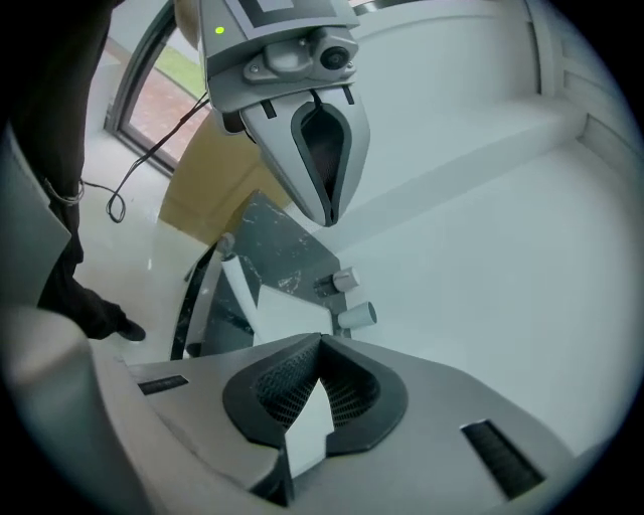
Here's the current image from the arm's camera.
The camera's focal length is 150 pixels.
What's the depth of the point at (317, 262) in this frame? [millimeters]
Roughly 664 millimeters from the viewpoint.

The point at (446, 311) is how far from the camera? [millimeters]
About 455 millimeters.

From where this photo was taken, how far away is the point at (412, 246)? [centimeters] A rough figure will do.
I'd estimate 64 centimeters.

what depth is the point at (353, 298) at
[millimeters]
715 millimeters, roughly.

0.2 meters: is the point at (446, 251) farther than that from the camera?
yep

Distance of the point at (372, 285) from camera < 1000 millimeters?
yep

